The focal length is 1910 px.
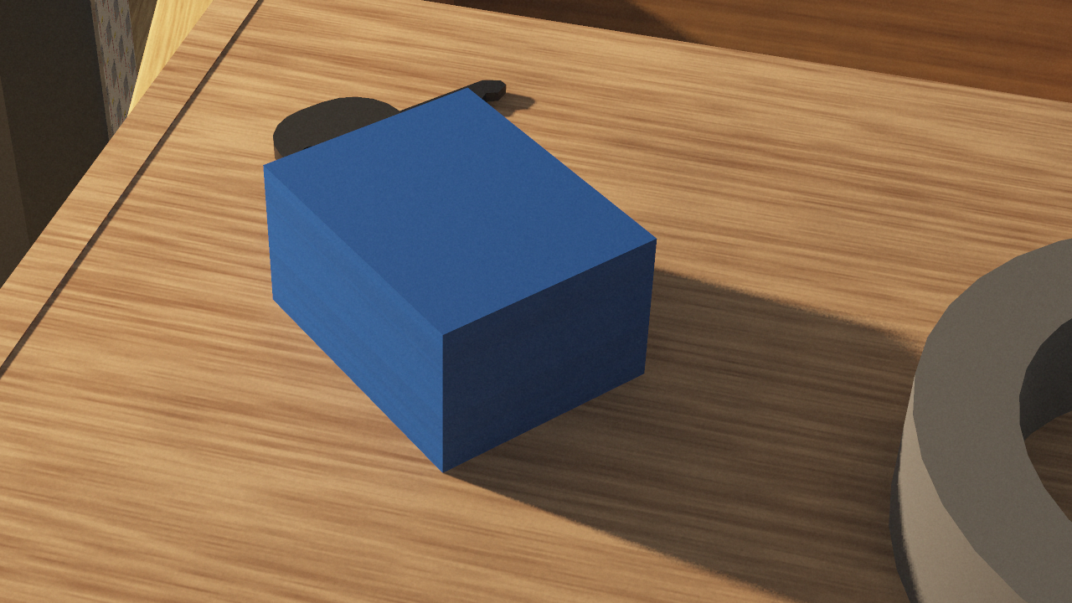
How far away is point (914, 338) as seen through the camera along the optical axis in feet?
1.107

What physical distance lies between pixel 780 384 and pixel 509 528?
5.8cm

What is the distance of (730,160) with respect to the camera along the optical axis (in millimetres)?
377

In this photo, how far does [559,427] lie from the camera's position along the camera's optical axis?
12.48 inches

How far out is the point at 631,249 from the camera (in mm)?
307

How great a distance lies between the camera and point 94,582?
0.288 metres

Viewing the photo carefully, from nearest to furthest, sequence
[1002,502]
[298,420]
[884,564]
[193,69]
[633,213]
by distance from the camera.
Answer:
[1002,502], [884,564], [298,420], [633,213], [193,69]

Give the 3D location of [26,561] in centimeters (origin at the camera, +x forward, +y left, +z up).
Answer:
(29.0, 7.8, -4.0)

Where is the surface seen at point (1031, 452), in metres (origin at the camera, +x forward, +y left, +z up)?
(0.316, -0.082, -0.025)

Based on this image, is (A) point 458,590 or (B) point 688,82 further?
(B) point 688,82

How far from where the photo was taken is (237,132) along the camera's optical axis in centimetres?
37.9

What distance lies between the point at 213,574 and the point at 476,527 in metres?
0.041

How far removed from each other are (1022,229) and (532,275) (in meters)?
0.113

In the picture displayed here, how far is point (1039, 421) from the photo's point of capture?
1.047 ft

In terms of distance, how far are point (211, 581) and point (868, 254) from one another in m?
0.140

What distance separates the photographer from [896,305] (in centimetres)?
34.4

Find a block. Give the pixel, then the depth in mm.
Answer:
(459, 274), 300 mm

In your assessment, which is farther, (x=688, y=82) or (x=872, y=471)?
(x=688, y=82)
